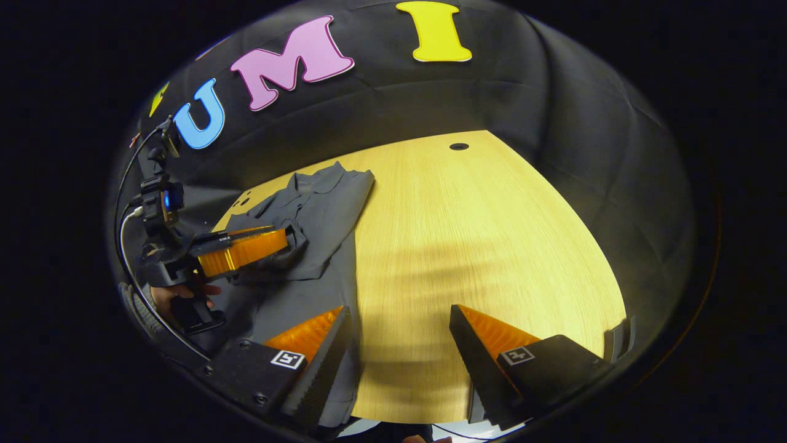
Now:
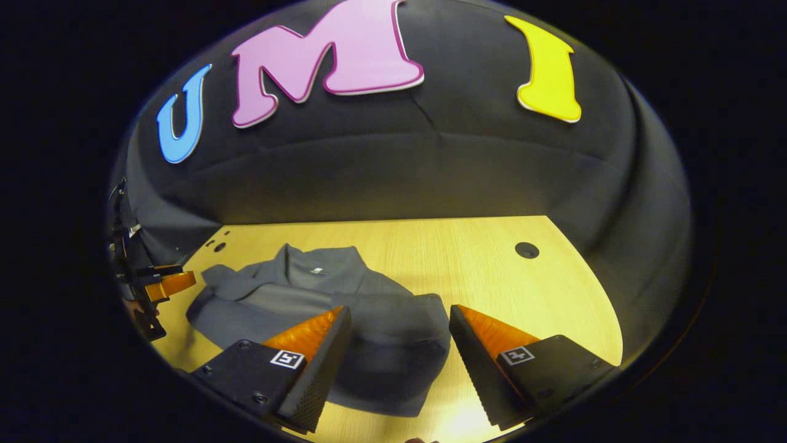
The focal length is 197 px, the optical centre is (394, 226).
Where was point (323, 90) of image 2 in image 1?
[302, 81]
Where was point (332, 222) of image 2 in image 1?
[325, 160]
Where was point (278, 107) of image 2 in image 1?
[278, 95]
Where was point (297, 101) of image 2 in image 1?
[289, 90]
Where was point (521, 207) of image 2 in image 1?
[455, 125]
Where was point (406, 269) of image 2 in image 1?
[370, 168]
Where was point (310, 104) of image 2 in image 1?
[297, 89]
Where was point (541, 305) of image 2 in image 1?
[461, 170]
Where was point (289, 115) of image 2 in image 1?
[285, 97]
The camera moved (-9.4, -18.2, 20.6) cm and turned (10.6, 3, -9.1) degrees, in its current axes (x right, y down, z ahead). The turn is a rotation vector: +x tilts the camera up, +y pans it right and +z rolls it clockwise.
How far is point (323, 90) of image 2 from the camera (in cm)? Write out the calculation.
Match in image 1: (302, 81)
Lens distortion: too large to triangulate
Estimated depth ≈ 22.5 cm
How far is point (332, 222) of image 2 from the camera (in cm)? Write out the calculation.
Match in image 1: (325, 160)
Lens distortion: too large to triangulate
Estimated depth ≈ 49.0 cm
